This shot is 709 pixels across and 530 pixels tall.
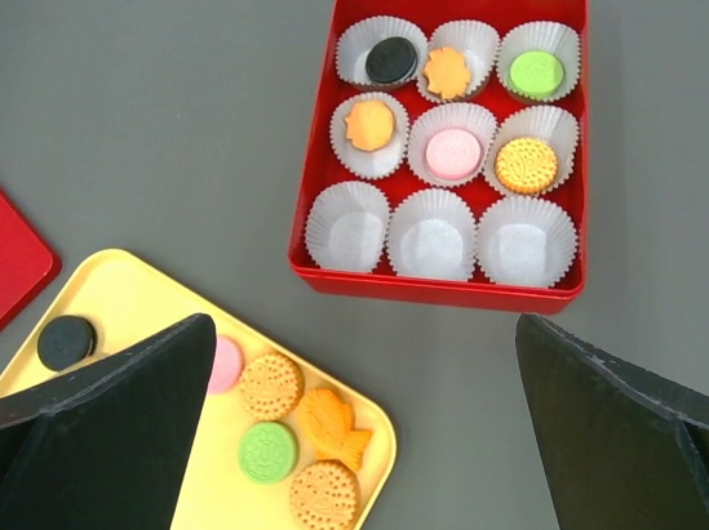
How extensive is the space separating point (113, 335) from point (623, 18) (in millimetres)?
514

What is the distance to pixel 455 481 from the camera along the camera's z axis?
0.348 meters

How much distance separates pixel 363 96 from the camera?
1.380 feet

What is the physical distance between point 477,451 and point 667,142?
283 millimetres

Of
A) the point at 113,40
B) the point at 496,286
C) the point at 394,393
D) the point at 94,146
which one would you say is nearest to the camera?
the point at 496,286

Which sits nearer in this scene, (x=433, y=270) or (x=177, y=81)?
(x=433, y=270)

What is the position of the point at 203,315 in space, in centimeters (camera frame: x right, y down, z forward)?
(-4.2, 1.4, 14.5)

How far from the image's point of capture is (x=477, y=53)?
1.409 ft

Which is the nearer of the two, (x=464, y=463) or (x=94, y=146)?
(x=464, y=463)

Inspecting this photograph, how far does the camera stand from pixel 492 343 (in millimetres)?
369

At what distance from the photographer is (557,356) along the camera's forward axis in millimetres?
115

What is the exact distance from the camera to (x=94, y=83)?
1.677 ft

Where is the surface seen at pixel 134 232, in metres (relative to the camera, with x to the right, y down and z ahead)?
(-0.193, -0.028, 0.452)

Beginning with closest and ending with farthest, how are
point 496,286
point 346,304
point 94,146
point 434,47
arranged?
point 496,286
point 346,304
point 434,47
point 94,146

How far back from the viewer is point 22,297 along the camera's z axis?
0.442 m

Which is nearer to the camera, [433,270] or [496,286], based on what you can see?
[496,286]

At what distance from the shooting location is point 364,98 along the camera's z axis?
1.381 ft

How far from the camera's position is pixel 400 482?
35.4 centimetres

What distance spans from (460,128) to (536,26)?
10.9 cm

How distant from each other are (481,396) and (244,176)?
0.269m

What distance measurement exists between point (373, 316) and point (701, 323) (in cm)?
23.6

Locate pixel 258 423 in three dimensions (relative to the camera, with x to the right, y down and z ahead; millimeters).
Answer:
(-69, 116, 374)

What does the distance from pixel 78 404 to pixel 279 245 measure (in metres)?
0.341
